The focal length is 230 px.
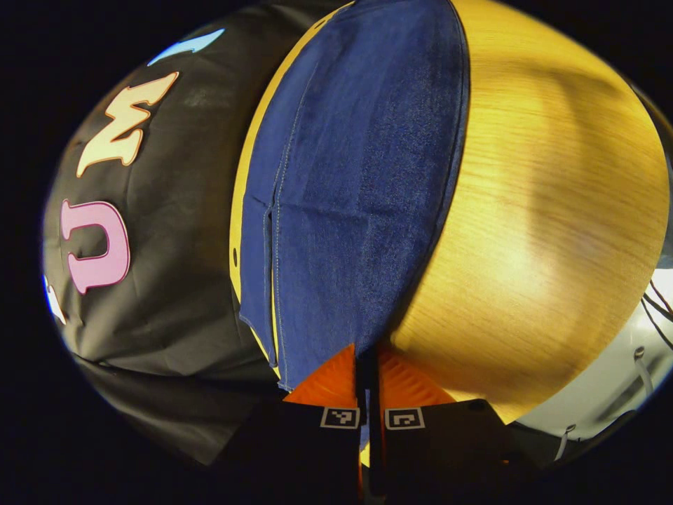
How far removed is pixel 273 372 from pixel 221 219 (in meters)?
0.668

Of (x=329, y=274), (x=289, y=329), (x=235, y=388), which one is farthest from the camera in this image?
(x=235, y=388)

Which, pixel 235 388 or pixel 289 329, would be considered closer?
pixel 289 329

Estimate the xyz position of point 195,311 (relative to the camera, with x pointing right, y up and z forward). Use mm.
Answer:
(-527, -233, 683)

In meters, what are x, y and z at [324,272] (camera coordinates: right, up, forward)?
(-0.009, -0.017, 0.172)

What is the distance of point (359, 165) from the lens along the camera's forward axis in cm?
13.3

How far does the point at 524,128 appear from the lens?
2.05 inches

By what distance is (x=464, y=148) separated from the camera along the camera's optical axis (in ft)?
0.257

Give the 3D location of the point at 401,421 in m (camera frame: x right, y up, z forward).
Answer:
(0.019, -0.066, 0.054)

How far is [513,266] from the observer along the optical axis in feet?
0.217

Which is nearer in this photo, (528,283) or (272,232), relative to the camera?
(528,283)

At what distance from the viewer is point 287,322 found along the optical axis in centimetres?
24.2

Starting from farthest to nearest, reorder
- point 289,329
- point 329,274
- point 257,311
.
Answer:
point 257,311 → point 289,329 → point 329,274

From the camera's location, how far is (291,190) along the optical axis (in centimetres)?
21.7

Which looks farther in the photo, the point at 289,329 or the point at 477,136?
the point at 289,329

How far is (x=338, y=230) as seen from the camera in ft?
0.508

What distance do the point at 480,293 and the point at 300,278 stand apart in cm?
15.9

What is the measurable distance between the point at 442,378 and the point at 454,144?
13.6cm

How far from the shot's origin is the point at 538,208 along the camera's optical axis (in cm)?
5.5

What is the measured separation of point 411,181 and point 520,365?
0.112 m

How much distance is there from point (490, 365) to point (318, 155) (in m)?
0.205

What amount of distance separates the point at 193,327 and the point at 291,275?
0.745 meters

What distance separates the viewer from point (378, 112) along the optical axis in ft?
0.377
